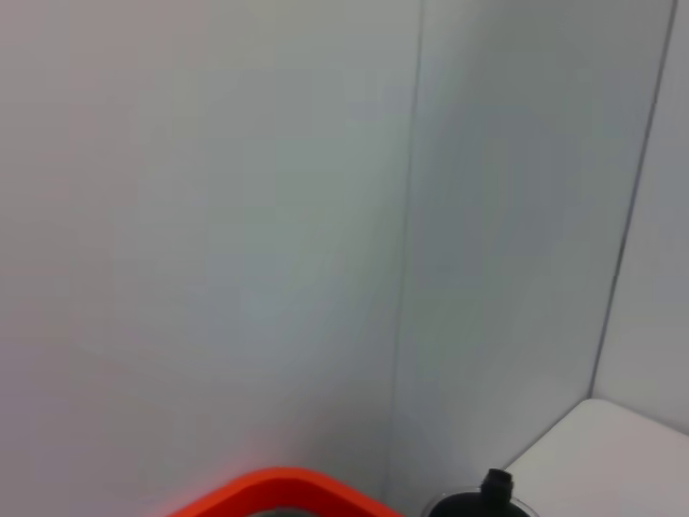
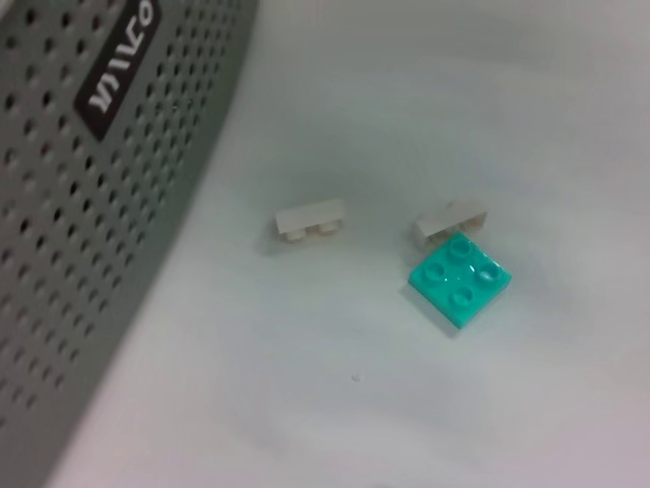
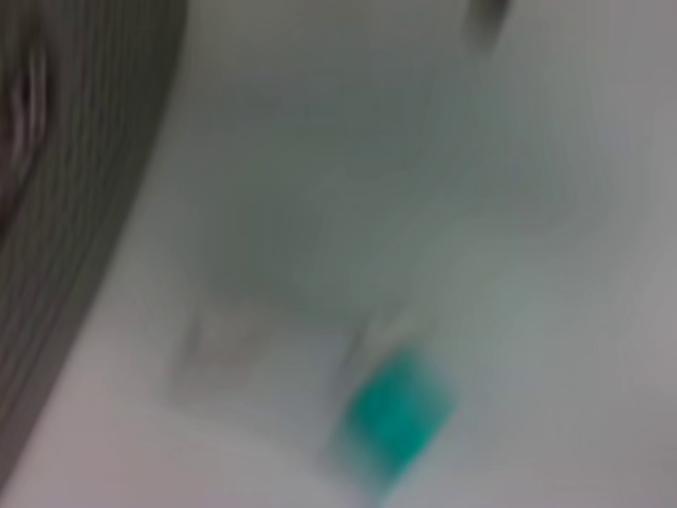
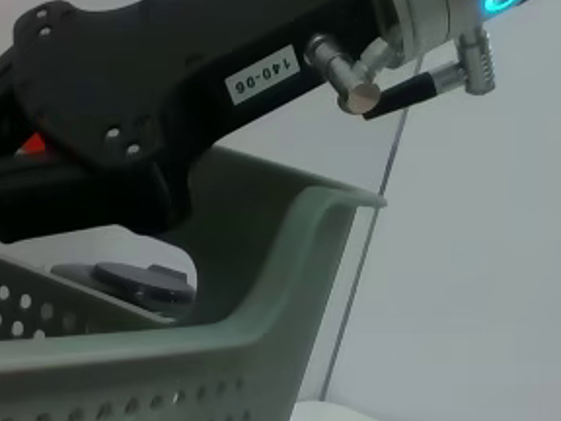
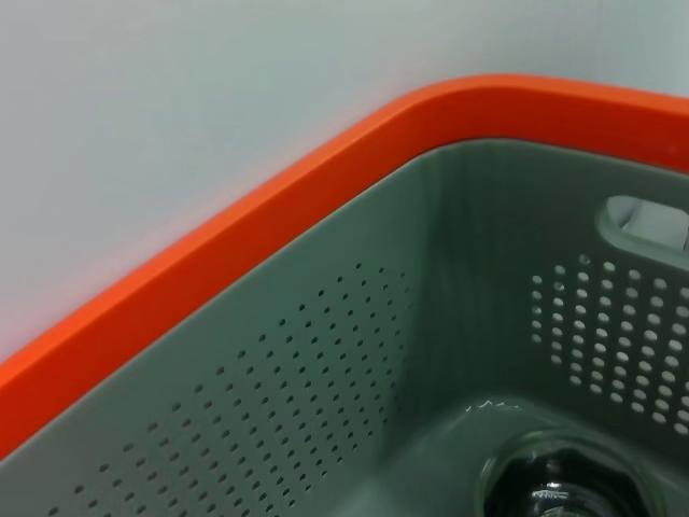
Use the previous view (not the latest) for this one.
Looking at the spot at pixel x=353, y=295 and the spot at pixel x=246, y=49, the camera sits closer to the spot at pixel x=246, y=49.
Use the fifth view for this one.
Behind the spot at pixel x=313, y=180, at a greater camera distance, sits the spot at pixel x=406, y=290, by 5.7 centimetres.
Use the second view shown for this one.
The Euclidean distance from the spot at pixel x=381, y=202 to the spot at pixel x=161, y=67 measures 11.7 centimetres.
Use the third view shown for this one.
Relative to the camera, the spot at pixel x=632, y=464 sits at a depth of 29.1 centimetres.
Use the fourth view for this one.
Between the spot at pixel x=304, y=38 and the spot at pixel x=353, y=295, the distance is 58.9 centimetres.
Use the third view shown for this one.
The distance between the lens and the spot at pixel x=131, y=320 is 29.2 centimetres.
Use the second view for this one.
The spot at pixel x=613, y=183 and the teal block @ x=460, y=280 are 9.3 centimetres apart.
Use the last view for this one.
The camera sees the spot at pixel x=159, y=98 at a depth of 19.3 centimetres.
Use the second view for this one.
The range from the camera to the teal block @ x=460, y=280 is 26.8 centimetres.
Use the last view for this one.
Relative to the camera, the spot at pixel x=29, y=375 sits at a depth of 19.6 centimetres.
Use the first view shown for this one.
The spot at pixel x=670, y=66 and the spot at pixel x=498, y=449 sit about 41.5 centimetres from each other.
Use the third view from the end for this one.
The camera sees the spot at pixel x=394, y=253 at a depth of 32.3 centimetres.
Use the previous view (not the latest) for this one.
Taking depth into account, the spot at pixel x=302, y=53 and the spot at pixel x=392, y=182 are 57.0 centimetres apart.
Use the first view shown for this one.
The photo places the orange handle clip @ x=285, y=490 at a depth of 39.4 centimetres.
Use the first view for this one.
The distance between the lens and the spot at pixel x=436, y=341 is 51.0 centimetres.
